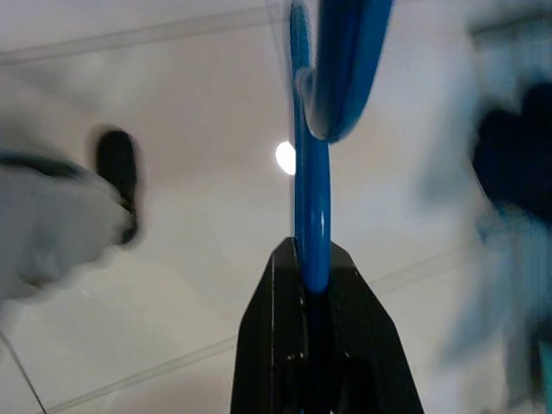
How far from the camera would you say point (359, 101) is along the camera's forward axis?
61mm

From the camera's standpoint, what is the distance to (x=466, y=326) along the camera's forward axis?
0.88 m

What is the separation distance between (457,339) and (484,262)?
207mm

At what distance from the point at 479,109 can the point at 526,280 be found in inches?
18.24

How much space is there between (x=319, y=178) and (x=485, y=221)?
3.021 ft

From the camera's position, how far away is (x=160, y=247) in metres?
0.60

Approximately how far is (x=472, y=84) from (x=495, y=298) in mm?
538

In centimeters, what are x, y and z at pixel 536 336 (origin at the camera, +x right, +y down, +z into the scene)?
(70.8, 36.3, 94.3)

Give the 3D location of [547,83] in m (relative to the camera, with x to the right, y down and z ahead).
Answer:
(0.654, -0.289, 0.838)

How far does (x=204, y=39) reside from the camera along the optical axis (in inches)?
22.30

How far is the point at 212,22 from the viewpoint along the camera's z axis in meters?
0.57

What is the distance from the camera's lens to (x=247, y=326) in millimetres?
71

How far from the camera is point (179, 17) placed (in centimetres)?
55.2

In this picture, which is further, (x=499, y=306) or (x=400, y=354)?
(x=499, y=306)

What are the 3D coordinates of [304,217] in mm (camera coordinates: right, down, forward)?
(6, 3, 79)

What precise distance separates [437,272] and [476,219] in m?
0.16

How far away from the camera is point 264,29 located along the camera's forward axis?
1.936ft

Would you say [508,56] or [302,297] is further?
[508,56]

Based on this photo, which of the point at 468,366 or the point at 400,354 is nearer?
the point at 400,354

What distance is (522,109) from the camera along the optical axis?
834 mm

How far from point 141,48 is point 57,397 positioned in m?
0.61
